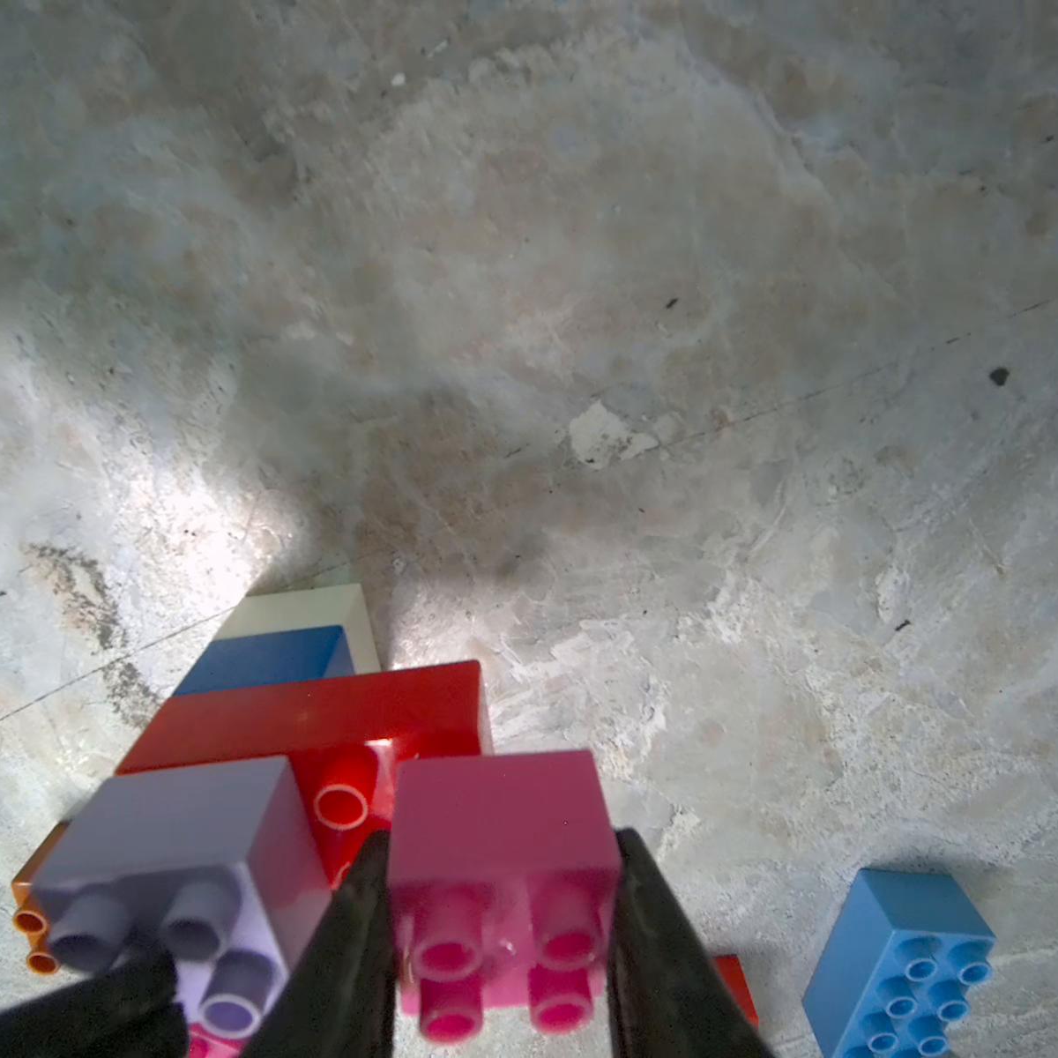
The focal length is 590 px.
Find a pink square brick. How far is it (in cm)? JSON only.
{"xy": [503, 846], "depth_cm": 7.8}
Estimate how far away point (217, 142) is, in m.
0.115
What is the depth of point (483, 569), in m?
0.151
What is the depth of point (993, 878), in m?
0.196
